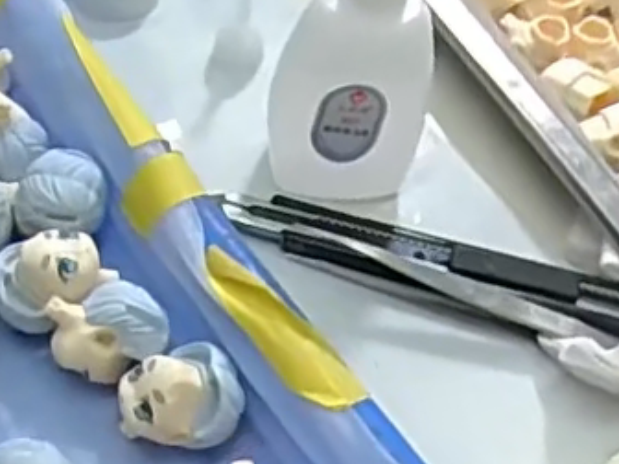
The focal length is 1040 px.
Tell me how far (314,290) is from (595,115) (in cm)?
10.7

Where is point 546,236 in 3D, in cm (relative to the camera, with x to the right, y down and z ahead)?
(7.0, 0.1, 31.2)

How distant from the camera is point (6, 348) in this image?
262mm

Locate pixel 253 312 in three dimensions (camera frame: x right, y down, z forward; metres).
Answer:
(-0.013, 0.019, 0.245)

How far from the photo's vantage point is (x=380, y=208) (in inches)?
12.29

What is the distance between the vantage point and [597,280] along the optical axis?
293mm

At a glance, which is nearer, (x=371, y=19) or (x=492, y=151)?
(x=371, y=19)

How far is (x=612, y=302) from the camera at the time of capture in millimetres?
289

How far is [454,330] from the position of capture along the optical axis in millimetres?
288

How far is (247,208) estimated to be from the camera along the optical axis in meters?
0.30

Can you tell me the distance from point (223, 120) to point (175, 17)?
0.05m

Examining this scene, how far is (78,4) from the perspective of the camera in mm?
337

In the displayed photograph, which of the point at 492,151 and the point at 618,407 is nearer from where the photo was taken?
the point at 618,407

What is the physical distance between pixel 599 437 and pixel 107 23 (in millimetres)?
197

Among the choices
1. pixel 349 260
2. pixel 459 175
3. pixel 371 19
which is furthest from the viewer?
pixel 459 175

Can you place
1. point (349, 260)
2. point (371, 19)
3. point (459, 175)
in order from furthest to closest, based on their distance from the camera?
point (459, 175) → point (349, 260) → point (371, 19)

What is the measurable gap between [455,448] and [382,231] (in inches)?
2.56

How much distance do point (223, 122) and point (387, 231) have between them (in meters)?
0.07

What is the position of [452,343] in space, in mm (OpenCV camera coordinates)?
(39, 30, 286)

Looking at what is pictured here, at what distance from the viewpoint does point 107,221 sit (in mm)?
282

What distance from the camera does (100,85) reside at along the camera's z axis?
0.29 meters

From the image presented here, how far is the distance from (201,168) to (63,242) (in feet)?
0.22

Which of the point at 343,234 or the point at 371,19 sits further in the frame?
the point at 343,234
